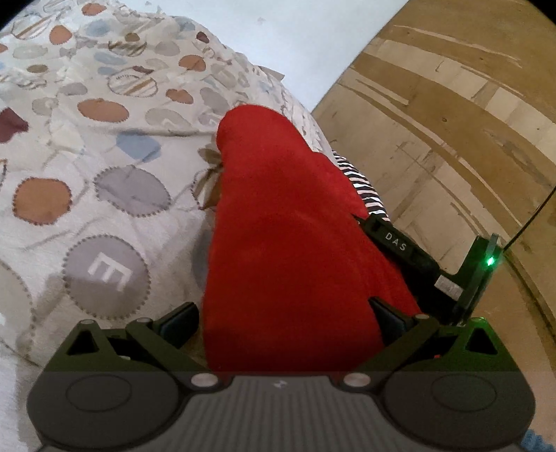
Question: Which of the two, point (391, 68) or point (120, 284), is further from the camera?
Answer: point (391, 68)

Question: What's the z-distance of point (429, 428) from the camera (m)? No need to be exact. Leave out the unit.
Answer: 0.03

Question: Find the depth of point (252, 46). I need it in m. No need to be exact. Leave out the unit.
Answer: 1.19

Question: Tell me how far into the scene point (473, 333) sits, measured from the camera. I need it in m. No need to be exact. Leave out the unit.
Answer: 0.07

Question: depth from camera for point (431, 252)
I need it in m. No need to be exact. Leave out the unit.
Answer: 0.76

